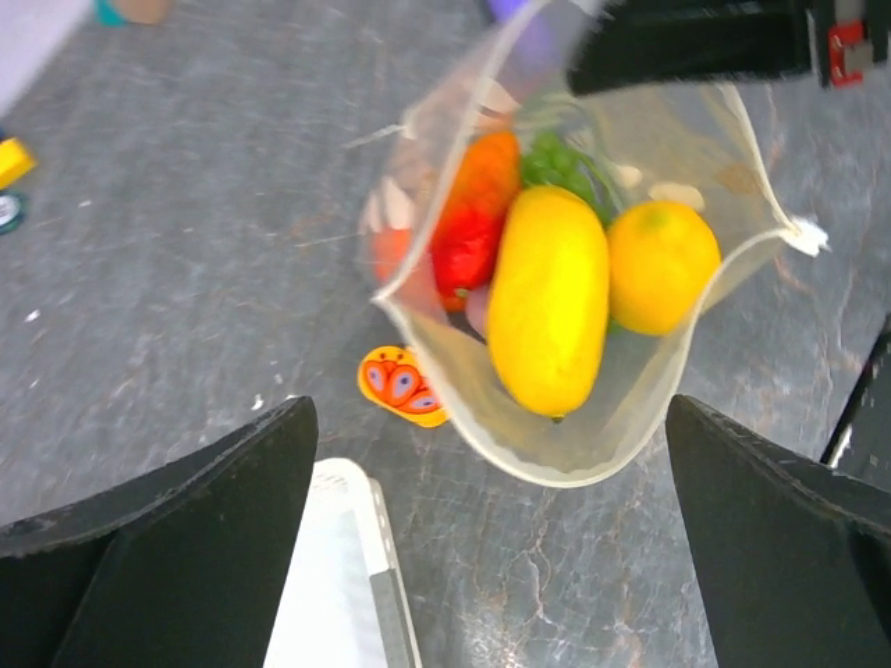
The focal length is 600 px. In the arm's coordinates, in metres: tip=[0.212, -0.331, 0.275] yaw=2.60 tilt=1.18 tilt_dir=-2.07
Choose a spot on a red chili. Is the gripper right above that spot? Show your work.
Red chili: at (474, 223)
Going straight down, the gripper lands at: (536, 477)
Gap right in the image ≈ -0.026 m
Gap up in the image ≈ 0.128 m
Image right, in the arm's axes = (cos(yaw), sin(yaw)) = (cos(2.60), sin(2.60)) = (-0.857, 0.516)
Image up, in the arm's axes = (-sin(yaw), cos(yaw)) = (-0.516, -0.857)
Move = gap right * image right + gap up * image up = -0.026 * (-0.857, 0.516) + 0.128 * (-0.516, -0.857) = (-0.044, -0.123) m
Target = tip + move = (0.212, -0.331) + (-0.044, -0.123) = (0.168, -0.454) m
Distance to move = sqrt((-0.044)^2 + (-0.123)^2) = 0.131 m
Lined up (within 0.02 m)? 0.131 >= 0.02, so no
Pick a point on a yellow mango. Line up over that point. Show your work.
Yellow mango: at (547, 299)
Going straight down, the gripper lands at: (536, 477)
Gap right in the image ≈ 0.013 m
Gap up in the image ≈ 0.075 m
Image right, in the arm's axes = (cos(yaw), sin(yaw)) = (cos(2.60), sin(2.60)) = (-0.857, 0.516)
Image up, in the arm's axes = (-sin(yaw), cos(yaw)) = (-0.516, -0.857)
Move = gap right * image right + gap up * image up = 0.013 * (-0.857, 0.516) + 0.075 * (-0.516, -0.857) = (-0.050, -0.058) m
Target = tip + move = (0.212, -0.331) + (-0.050, -0.058) = (0.162, -0.389) m
Distance to move = sqrt((-0.050)^2 + (-0.058)^2) = 0.077 m
Lined up to begin with (within 0.02 m)? 0.077 >= 0.02, so no
